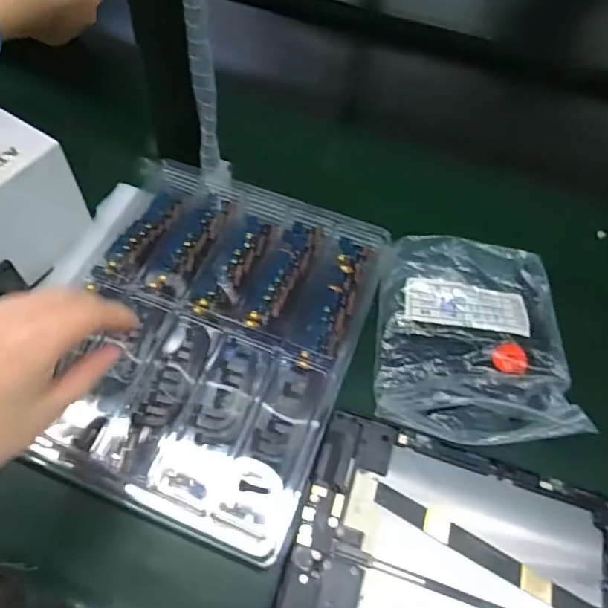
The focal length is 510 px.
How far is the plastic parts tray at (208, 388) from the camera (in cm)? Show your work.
Edge pixels: (249, 184), (131, 509)
Real size: about 26.2 cm
Size in the image = sqrt((249 - 131)^2 + (509 - 184)^2) = 346 px
Depth = focal length * real size / size in the image = 510 * 26.2 / 346 = 38.6 cm
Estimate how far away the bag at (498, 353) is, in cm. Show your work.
Edge pixels: (376, 415), (586, 415)
Real size: about 16.7 cm
Size in the image = 586 - 376 = 210 px
Depth = focal length * real size / size in the image = 510 * 16.7 / 210 = 40.6 cm
